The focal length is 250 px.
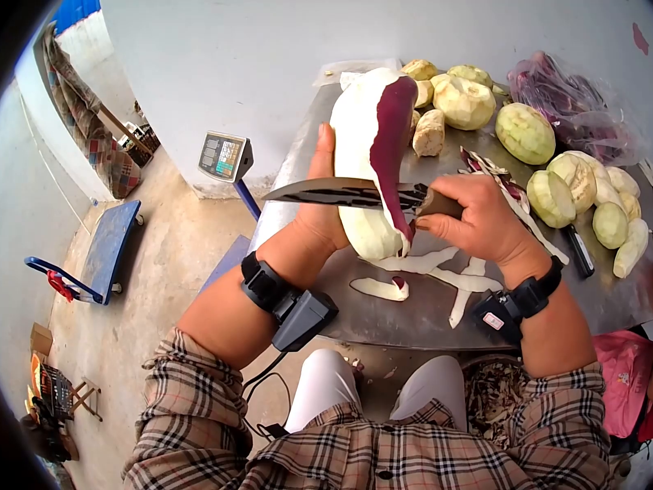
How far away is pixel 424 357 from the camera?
925 millimetres

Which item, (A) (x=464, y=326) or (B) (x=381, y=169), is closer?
(B) (x=381, y=169)

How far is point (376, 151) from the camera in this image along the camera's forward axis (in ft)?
0.636

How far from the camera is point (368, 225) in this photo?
0.206 m

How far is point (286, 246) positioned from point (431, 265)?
0.580 ft

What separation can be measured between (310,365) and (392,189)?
522 mm

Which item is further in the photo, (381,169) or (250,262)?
(250,262)

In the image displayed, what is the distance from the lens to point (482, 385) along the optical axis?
69.8 cm

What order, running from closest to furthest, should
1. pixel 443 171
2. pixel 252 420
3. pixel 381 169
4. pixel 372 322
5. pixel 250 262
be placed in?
pixel 381 169 < pixel 250 262 < pixel 372 322 < pixel 443 171 < pixel 252 420

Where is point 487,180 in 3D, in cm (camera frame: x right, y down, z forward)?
(14.3, -5.9, 18.4)

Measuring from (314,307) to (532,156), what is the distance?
1.555 ft

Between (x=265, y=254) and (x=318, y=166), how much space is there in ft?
0.316

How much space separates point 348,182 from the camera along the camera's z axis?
0.192 metres

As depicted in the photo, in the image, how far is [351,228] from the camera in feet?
0.715

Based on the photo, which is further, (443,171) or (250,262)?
(443,171)

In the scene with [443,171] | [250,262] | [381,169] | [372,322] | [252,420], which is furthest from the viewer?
[252,420]

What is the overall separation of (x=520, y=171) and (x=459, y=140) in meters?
0.140

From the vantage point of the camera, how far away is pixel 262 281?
0.224 m

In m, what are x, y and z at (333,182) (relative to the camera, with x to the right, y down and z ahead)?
(0.005, -0.048, 0.188)

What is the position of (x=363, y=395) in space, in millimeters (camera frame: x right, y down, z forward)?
(135, 603, 862)

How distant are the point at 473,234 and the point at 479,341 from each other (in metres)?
0.140

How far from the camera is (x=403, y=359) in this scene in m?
0.936

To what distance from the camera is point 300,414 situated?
47.9 cm
